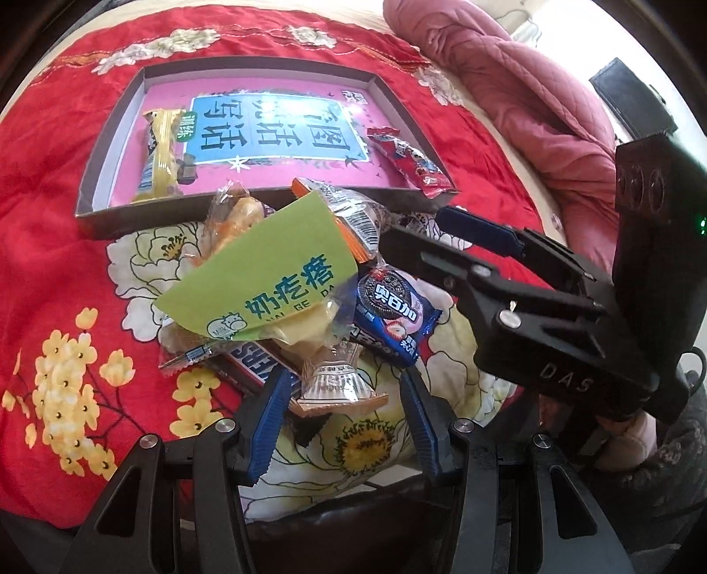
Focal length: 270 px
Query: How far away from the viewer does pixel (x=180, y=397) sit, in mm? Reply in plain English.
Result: The distance between the lens and pixel (x=180, y=397) is 119mm.
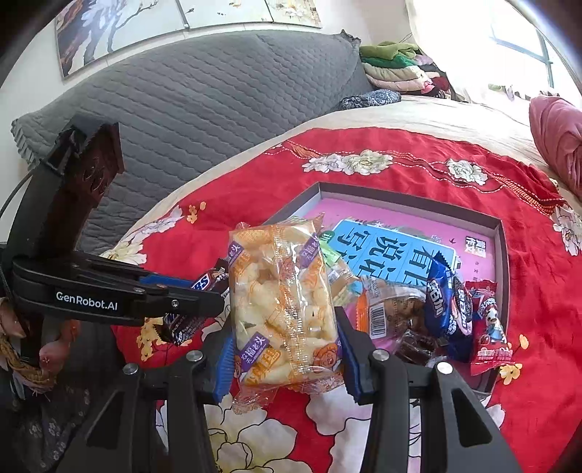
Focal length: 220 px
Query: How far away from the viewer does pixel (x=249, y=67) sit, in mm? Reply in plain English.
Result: The distance between the lens and pixel (x=249, y=67) is 682mm.
